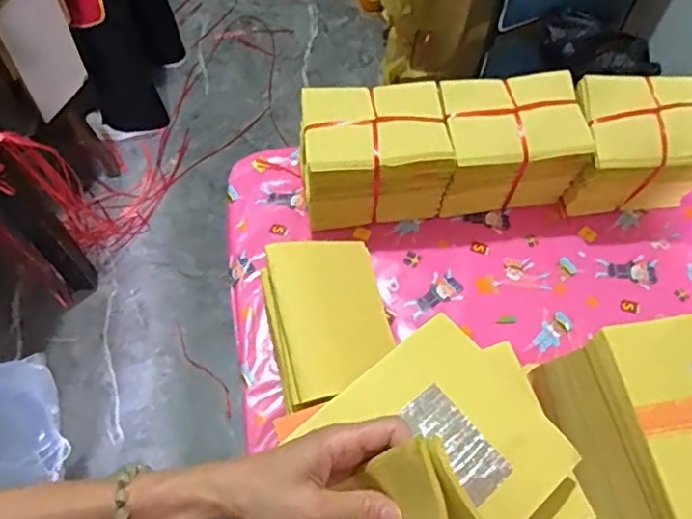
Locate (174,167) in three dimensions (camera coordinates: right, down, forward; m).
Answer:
(-0.489, -0.262, 1.686)

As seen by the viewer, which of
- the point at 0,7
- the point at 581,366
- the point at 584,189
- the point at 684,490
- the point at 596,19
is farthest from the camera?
the point at 596,19

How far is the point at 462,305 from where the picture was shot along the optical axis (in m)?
0.718

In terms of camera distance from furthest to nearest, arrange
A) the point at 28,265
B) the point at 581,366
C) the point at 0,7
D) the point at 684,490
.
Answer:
the point at 28,265 → the point at 0,7 → the point at 581,366 → the point at 684,490

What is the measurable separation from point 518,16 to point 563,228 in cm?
72.6

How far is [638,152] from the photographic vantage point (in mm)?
671

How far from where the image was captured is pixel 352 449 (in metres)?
0.372

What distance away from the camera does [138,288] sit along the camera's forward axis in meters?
1.522

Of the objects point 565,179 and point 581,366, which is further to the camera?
point 565,179

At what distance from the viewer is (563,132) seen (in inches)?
26.92

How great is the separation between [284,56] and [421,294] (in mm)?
1367

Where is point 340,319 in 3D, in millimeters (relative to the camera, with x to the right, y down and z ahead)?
(-6, 60, 584)

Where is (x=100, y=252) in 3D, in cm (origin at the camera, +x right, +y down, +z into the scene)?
(-63.8, -1.9, 154.2)

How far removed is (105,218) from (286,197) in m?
0.950

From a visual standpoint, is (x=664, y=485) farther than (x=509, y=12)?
No

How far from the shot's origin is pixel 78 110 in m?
1.665

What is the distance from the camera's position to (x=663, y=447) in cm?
46.1

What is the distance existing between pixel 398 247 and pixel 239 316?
0.216m

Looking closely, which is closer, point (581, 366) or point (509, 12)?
point (581, 366)

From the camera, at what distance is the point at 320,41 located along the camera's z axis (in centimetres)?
186.1

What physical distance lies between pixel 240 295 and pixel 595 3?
1.065m

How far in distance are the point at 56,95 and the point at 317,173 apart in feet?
3.164

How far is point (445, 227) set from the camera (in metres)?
0.770
